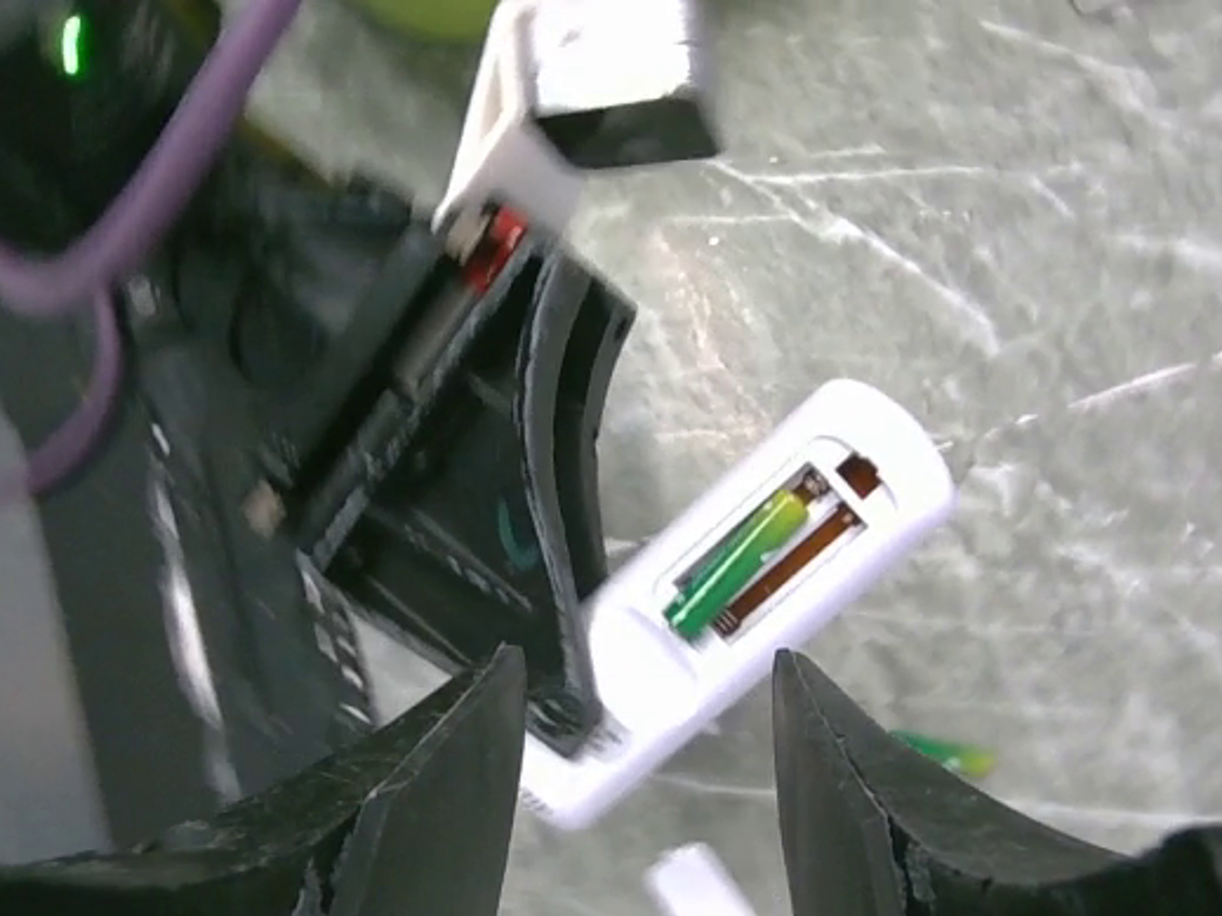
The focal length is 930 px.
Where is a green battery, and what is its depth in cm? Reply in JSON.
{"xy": [766, 530], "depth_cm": 22.3}
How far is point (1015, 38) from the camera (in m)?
0.45
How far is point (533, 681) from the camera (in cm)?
23.0
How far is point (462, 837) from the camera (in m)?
0.11
